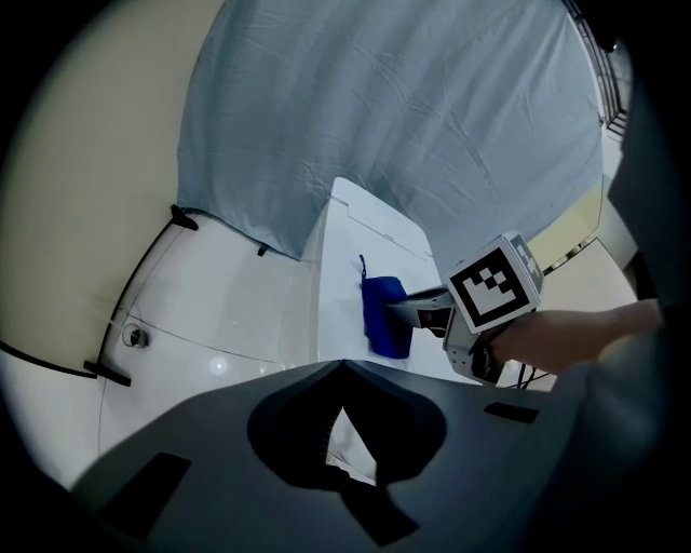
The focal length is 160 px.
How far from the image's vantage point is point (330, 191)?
0.393 metres

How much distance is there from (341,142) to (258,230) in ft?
1.786

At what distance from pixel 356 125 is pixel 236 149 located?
17.98 inches

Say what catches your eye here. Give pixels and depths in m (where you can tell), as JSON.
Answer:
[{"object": "cloth", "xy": [383, 312], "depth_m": 0.248}, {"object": "grey curtain", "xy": [398, 118]}]

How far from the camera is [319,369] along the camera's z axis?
88 millimetres

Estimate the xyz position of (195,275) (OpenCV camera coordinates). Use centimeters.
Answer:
(-61.8, 0.7, 52.9)

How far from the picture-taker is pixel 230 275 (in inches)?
24.29

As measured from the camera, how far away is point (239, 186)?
0.576 meters

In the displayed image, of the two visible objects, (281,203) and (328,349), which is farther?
(281,203)

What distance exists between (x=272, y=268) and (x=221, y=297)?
0.268 m

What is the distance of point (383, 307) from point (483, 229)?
0.906m

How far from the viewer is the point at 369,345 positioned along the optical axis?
0.751 ft

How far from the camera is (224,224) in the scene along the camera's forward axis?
2.330ft

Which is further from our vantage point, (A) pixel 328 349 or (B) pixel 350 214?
(B) pixel 350 214

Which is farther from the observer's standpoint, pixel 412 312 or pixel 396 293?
pixel 396 293

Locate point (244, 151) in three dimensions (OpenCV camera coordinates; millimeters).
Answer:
(-389, -469, 474)

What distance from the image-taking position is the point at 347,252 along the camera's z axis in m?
0.304

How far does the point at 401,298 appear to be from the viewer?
0.246 meters
